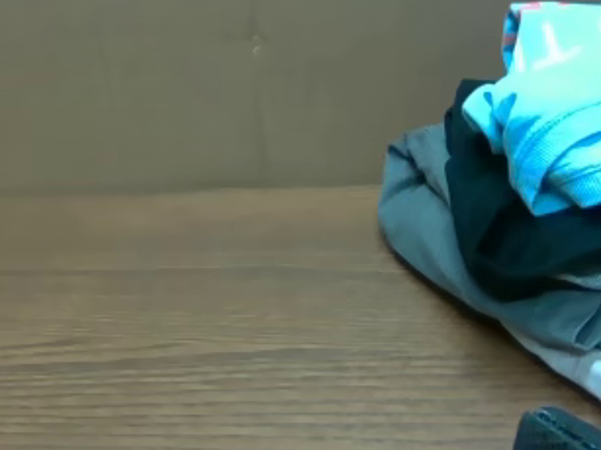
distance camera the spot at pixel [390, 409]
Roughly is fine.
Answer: 36 cm
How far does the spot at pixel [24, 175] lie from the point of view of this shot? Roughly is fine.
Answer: 68 cm
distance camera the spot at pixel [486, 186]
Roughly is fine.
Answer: 38 cm
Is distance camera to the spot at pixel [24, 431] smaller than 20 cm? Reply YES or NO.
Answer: NO
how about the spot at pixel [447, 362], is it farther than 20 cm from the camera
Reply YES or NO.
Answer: YES
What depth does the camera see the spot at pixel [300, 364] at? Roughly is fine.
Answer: 40 cm
